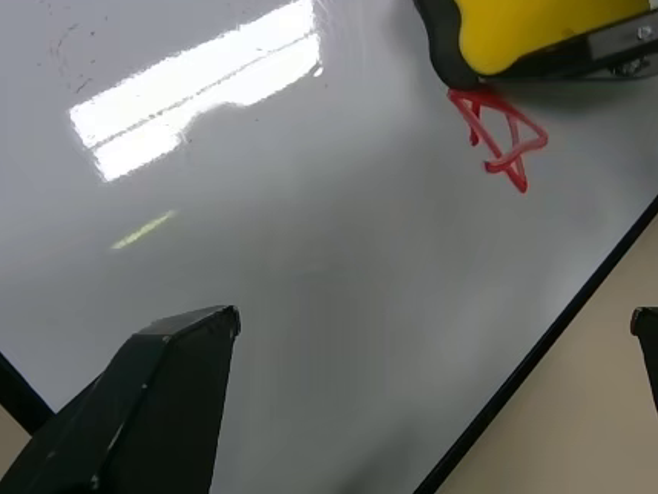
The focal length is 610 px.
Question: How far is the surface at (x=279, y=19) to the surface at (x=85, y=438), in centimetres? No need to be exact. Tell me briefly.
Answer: About 12 cm apart.

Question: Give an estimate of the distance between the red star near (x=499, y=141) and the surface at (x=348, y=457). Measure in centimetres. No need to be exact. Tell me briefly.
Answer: Just about 10 cm.

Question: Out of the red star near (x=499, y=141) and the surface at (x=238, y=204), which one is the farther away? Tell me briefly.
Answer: The red star near (x=499, y=141), by depth.

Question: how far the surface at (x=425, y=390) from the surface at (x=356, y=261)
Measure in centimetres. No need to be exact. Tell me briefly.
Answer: They're about 4 cm apart.

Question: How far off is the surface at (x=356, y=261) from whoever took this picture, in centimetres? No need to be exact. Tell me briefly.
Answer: Roughly 15 cm.

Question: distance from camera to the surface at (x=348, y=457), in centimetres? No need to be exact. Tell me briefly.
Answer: 15 cm or so.

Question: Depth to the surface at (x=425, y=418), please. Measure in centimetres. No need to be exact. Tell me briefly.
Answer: 16 cm from the camera.

